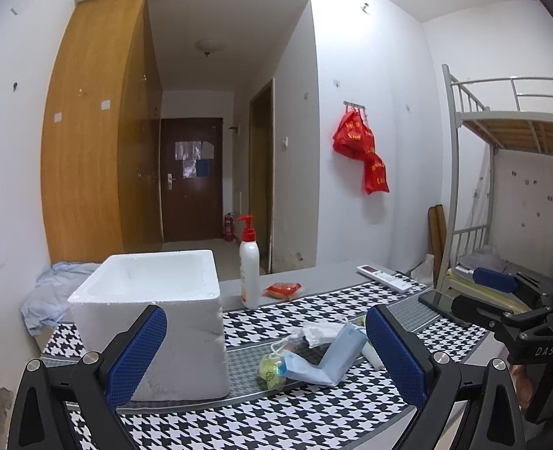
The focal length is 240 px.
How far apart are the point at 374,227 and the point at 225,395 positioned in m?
1.770

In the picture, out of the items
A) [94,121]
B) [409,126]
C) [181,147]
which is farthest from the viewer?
[181,147]

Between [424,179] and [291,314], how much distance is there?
2.149m

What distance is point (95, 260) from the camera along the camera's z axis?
1.189 metres

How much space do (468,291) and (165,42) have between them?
343.4cm

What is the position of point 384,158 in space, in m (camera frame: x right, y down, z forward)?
(0.857, -0.535, 1.729)

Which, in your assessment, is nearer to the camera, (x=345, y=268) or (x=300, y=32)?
(x=345, y=268)

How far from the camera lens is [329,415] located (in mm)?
228

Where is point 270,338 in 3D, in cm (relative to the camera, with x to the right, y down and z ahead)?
(-0.9, 20.4, 40.1)

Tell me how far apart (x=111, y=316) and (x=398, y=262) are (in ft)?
7.342

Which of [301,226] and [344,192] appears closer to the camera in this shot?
[344,192]

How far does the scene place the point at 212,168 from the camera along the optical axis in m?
3.793

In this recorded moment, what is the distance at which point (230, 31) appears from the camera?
1799 millimetres

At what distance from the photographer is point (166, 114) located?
3332 mm

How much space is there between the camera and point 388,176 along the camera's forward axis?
5.823 ft

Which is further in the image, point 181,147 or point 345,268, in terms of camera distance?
point 181,147

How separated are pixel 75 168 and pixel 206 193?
2.783m

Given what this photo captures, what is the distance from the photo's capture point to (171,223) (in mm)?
3680

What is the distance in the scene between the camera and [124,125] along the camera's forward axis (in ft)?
4.112

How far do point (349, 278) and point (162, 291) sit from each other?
1.654 ft

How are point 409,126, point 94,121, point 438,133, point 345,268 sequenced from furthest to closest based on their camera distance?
1. point 438,133
2. point 409,126
3. point 94,121
4. point 345,268

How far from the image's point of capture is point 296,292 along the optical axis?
55.3 cm

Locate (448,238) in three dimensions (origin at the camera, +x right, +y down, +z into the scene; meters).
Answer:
(1.117, 0.072, 1.268)
